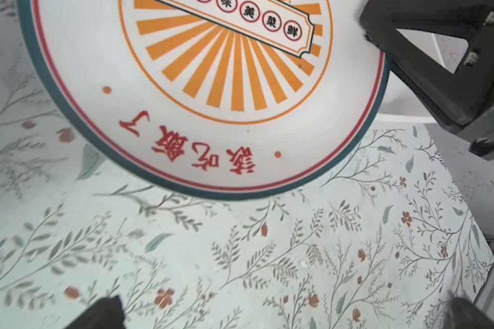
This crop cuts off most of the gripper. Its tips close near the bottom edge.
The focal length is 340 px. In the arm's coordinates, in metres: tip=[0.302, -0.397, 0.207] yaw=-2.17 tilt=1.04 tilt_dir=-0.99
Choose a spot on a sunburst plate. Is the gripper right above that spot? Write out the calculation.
Sunburst plate: at (201, 20)
Going straight down, the gripper lands at: (135, 305)
Gap right in the picture ~ -0.024 m (measured in the arm's xy plane; from this camera angle, the point appears right of the landing spot)
Gap up in the picture ~ 0.117 m
Picture right, in the arm's axes = (cos(yaw), sin(yaw)) = (cos(-2.17), sin(-2.17)) = (-0.564, -0.826)
Picture up, in the arm's axes = (-sin(yaw), cos(yaw)) = (0.826, -0.564)
Move = gap right * picture right + gap up * picture up = -0.024 * (-0.564, -0.826) + 0.117 * (0.826, -0.564) = (0.110, -0.046) m
Target = tip + move = (0.302, -0.397) + (0.110, -0.046) = (0.412, -0.443) m
Distance to move = sqrt(0.110**2 + (-0.046)**2) = 0.119 m
Lined up (within 0.02 m)? 0.119 >= 0.02, so no
